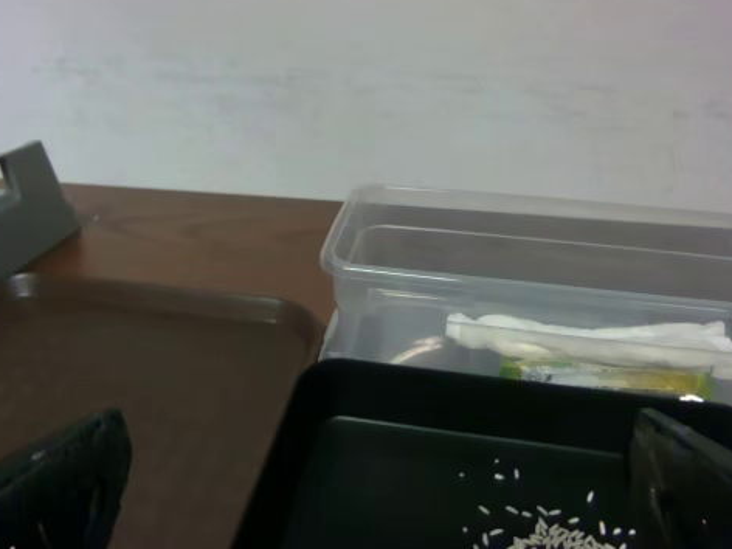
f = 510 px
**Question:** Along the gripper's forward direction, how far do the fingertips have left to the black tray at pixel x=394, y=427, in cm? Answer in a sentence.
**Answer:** Measured along the approach axis, the fingertips are short of the black tray at pixel x=394, y=427 by 17.5 cm.

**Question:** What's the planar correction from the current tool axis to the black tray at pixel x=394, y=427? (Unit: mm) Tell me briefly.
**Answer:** Go 14 mm to the right and 152 mm down.

